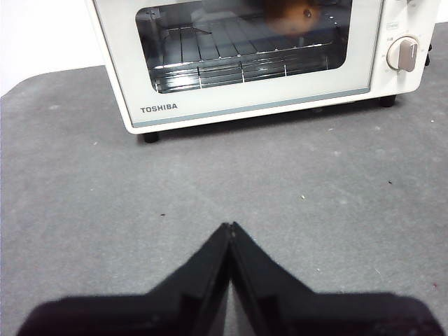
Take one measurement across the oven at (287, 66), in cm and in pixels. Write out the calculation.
Real span ≈ 36.1 cm
Edge pixels: (106, 66), (423, 66)
Span in the image = 423 - 106 = 317 px
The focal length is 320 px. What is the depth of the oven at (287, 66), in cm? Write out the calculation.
Depth = focal length * real span / span in the image = 320 * 36.1 / 317 = 36.4 cm
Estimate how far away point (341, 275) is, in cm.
23.0
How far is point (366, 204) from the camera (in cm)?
28.4
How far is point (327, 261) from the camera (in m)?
0.240
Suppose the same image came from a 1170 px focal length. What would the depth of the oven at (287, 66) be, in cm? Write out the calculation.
Depth = focal length * real span / span in the image = 1170 * 36.1 / 317 = 133.2 cm
